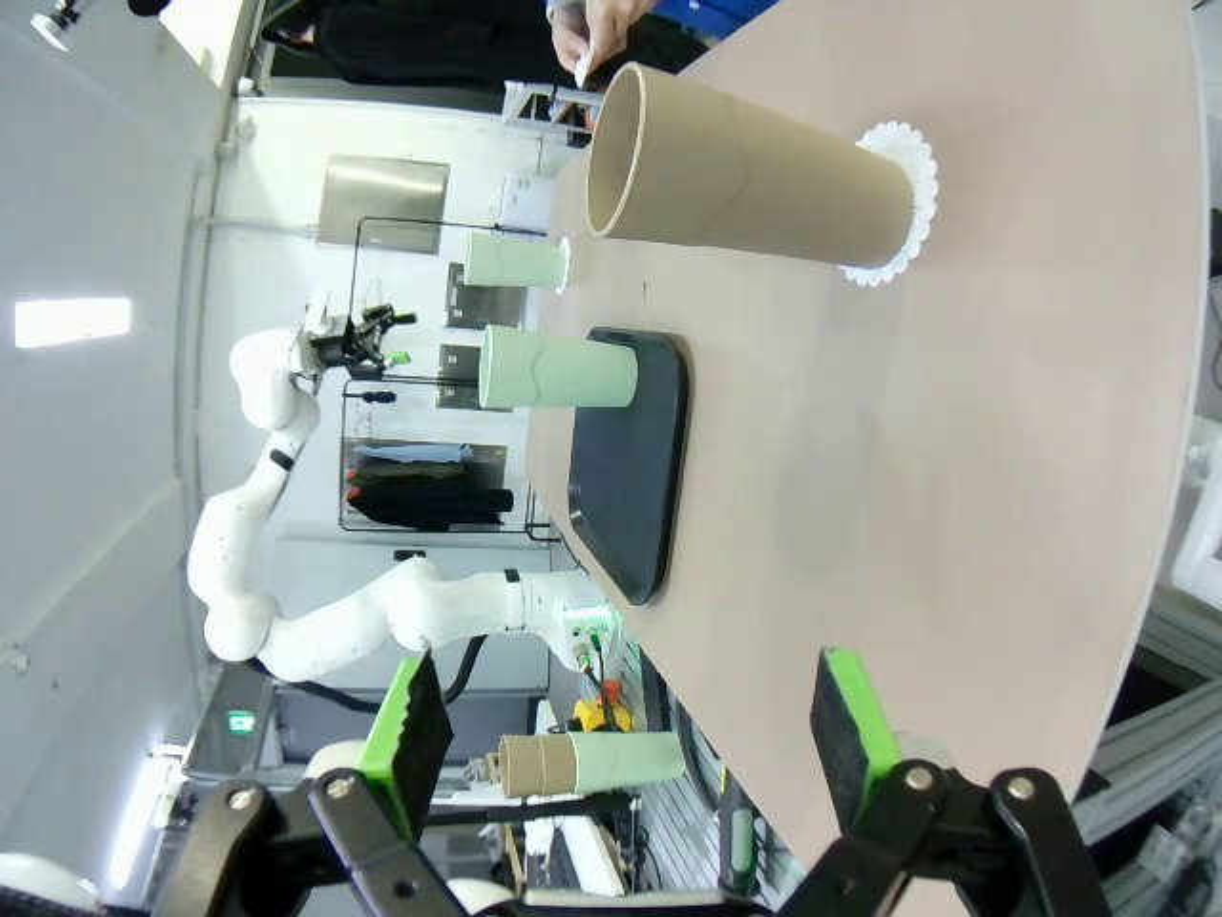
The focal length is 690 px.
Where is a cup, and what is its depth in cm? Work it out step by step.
Pixel: (527, 371)
Endpoints: (554, 406), (562, 339)
Size in pixels = sqrt((562 - 554)**2 + (406 - 339)**2) = 67 px
Real size ~ 6.9 cm
Distance from the camera = focal length * real size / size in pixels = 690 * 6.9 / 67 = 71.1 cm
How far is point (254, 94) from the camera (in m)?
3.577
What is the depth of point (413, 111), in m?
3.945
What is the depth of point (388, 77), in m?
2.206
